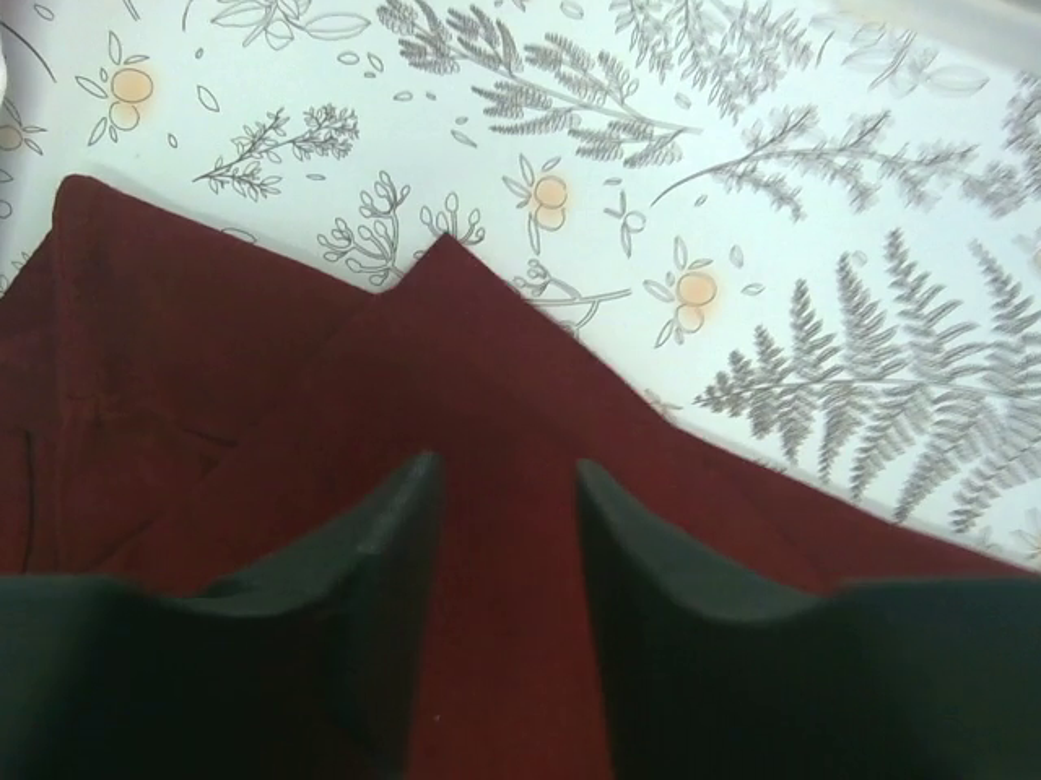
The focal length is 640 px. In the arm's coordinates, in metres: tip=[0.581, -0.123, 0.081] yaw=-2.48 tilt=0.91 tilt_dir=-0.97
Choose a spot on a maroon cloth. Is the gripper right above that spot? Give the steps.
Maroon cloth: pixel (488, 358)
Going straight down, the gripper lands at: (490, 457)
Gap right in the image ≈ 0.000 m
Gap up in the image ≈ 0.032 m
Image right, in the arm's axes = (cos(yaw), sin(yaw)) = (cos(-2.48), sin(-2.48)) = (-0.789, -0.614)
Image up, in the arm's axes = (-sin(yaw), cos(yaw)) = (0.614, -0.789)
Move = gap right · image right + gap up · image up = 0.000 · (-0.789, -0.614) + 0.032 · (0.614, -0.789) = (0.020, -0.025) m
New position = tip + move = (0.581, -0.123) + (0.020, -0.025) = (0.601, -0.148) m
Distance to move = √(0.020² + (-0.025)²) = 0.032 m
Lined up (within 0.02 m)? 0.032 ≥ 0.02, so no
